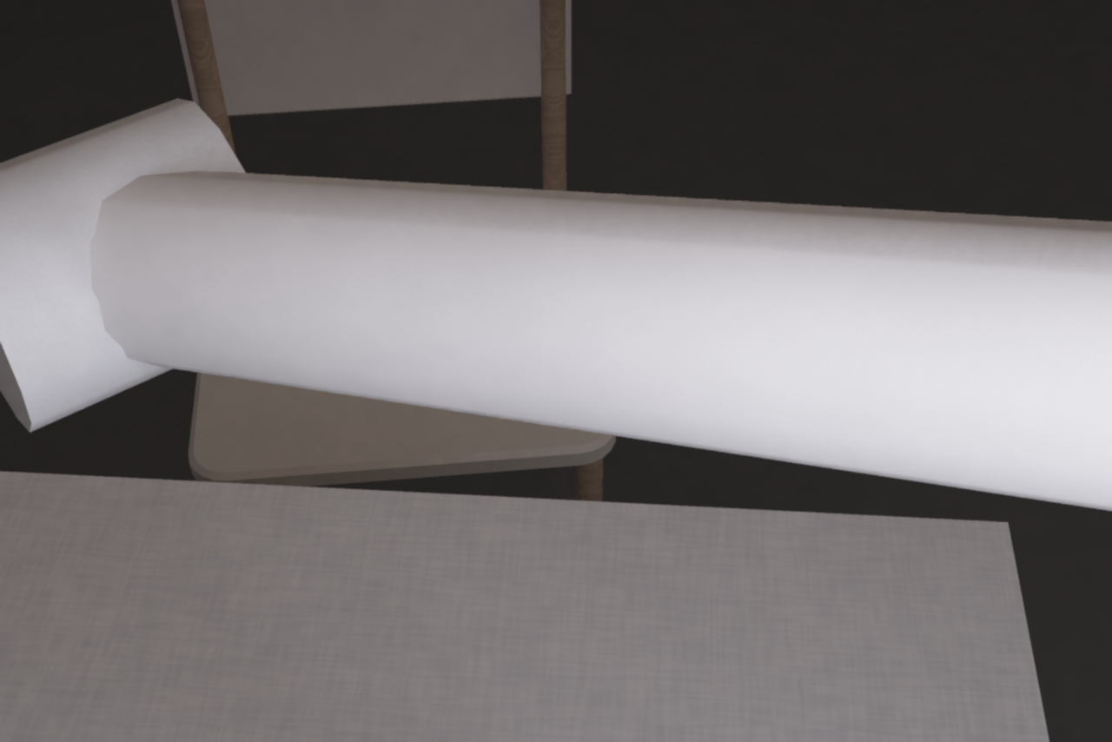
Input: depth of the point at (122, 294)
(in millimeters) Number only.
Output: 377
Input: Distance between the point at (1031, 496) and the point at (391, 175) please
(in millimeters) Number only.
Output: 2344
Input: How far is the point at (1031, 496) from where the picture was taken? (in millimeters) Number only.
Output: 282
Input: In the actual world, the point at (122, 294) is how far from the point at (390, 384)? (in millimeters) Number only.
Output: 82
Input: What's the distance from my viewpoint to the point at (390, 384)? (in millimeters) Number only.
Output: 346
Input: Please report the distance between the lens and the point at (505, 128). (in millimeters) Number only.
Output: 2662
